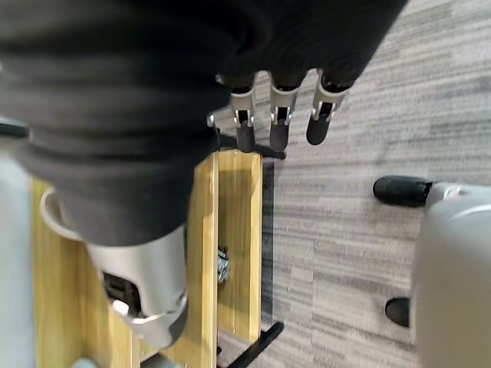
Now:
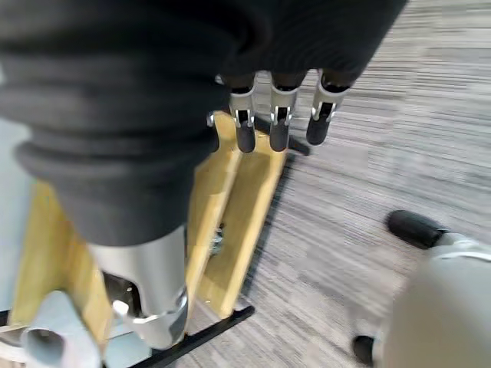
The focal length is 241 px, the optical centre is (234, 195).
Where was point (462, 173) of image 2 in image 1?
[424, 129]
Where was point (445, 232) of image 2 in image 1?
[432, 184]
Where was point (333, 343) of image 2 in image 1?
[368, 332]
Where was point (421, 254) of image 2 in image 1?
[419, 213]
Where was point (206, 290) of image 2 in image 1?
[229, 320]
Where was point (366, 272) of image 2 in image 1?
[374, 249]
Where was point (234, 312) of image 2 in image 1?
[262, 333]
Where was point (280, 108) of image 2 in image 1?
on the gripper
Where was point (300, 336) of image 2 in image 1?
[335, 336]
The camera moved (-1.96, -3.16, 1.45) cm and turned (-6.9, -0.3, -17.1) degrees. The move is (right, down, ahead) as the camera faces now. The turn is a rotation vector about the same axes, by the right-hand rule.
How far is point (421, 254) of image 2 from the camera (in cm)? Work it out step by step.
Match in image 1: (419, 213)
Lens distortion: small
Corrected for the turn = (419, 213) rotated by (6.9, 0.3, 17.1) degrees = (409, 238)
Disparity in y = 238 - 254 = -16 px
Pixels from centre = 238 - 195 = 43 px
Depth = (focal length * move down - pixels from centre * move ahead) / disparity = (241 * (-3.16) - 43 * 1.45) / (-16) = (-761.56 - 62.35) / (-16) = -823.91 / (-16) = 51.5 cm
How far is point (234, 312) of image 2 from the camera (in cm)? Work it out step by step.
Match in image 1: (262, 333)
Lens distortion: small
Corrected for the turn = (262, 333) rotated by (6.9, 0.3, 17.1) degrees = (226, 299)
Disparity in y = 299 - 312 = -13 px
Pixels from centre = 299 - 195 = 104 px
Depth = (focal length * move down - pixels from centre * move ahead) / disparity = (241 * (-3.16) - 104 * 1.45) / (-13) = (-761.56 - 150.8) / (-13) = -912.36 / (-13) = 70.2 cm
